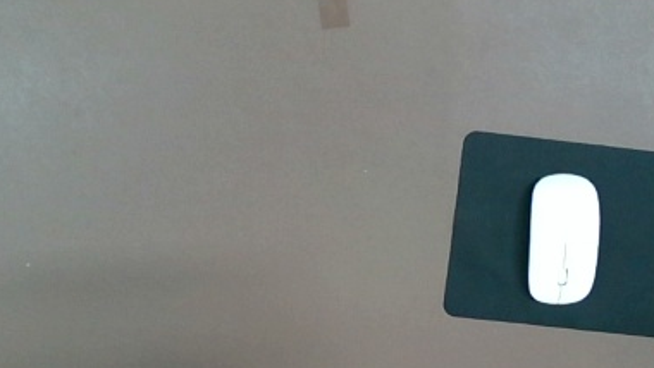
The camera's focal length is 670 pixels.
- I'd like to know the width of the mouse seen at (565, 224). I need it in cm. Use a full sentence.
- The span of the mouse seen at (565, 224) from edge to edge is 5.9 cm.
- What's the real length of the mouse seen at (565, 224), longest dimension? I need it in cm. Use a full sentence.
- Lengthwise, the mouse seen at (565, 224) comes in at around 11.3 cm.
